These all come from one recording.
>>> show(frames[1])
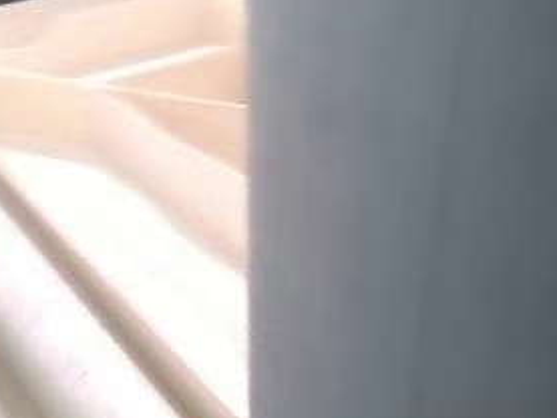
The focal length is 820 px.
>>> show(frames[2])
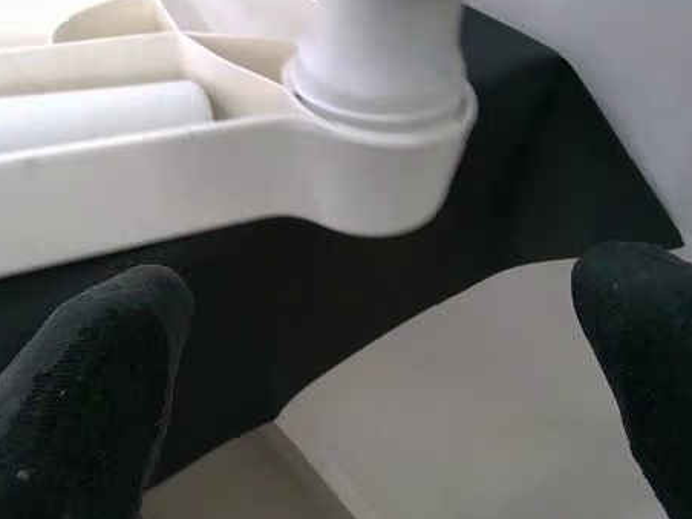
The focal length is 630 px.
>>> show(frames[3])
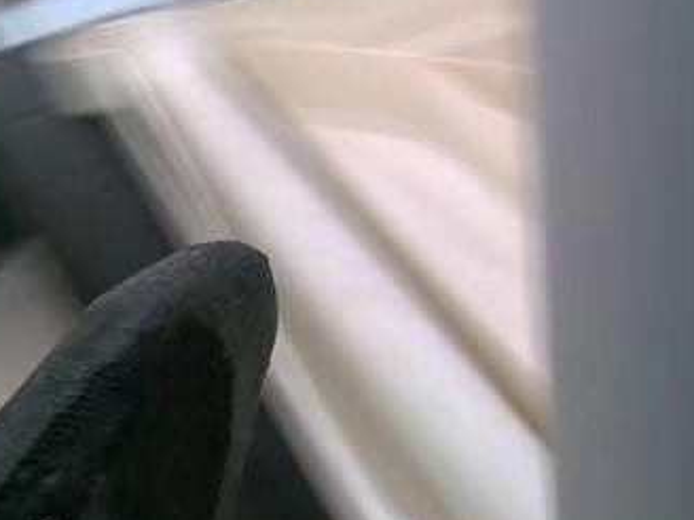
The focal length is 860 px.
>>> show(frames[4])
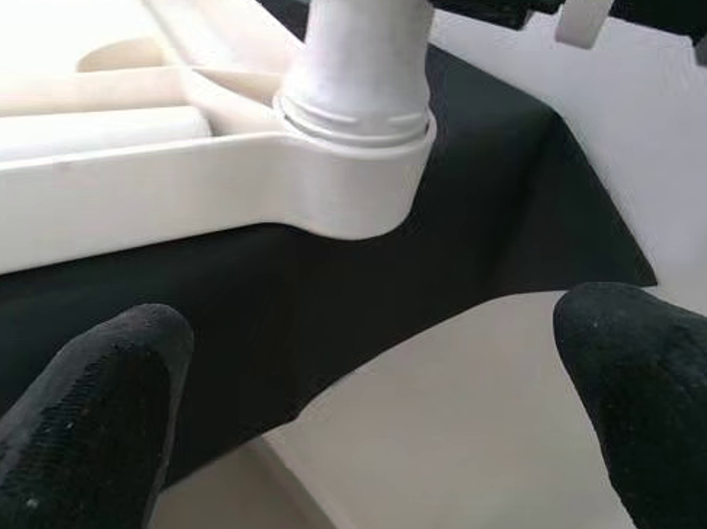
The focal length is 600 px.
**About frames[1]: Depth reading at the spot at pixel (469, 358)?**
6.7 cm

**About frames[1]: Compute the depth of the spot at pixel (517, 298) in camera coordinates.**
6.3 cm

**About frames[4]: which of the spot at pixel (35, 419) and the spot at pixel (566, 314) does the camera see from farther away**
the spot at pixel (566, 314)

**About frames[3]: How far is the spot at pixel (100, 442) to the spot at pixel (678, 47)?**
5.2 cm

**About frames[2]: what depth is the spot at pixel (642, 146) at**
32.3 cm

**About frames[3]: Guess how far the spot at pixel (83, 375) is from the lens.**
7.7 cm

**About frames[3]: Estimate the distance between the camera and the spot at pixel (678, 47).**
6.0 cm

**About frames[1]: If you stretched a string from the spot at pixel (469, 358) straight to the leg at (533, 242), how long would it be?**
1.2 cm

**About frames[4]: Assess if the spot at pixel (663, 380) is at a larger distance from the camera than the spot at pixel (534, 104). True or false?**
false

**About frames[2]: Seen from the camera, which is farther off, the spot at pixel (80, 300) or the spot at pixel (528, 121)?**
the spot at pixel (528, 121)

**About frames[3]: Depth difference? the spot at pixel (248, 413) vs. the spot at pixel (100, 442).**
2.1 cm

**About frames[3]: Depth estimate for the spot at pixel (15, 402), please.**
7.1 cm

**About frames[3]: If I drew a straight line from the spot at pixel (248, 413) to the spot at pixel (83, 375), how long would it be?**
1.8 cm

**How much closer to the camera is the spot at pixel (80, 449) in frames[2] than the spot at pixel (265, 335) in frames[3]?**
2.6 cm

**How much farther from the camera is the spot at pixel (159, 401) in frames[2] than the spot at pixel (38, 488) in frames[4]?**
2.3 cm

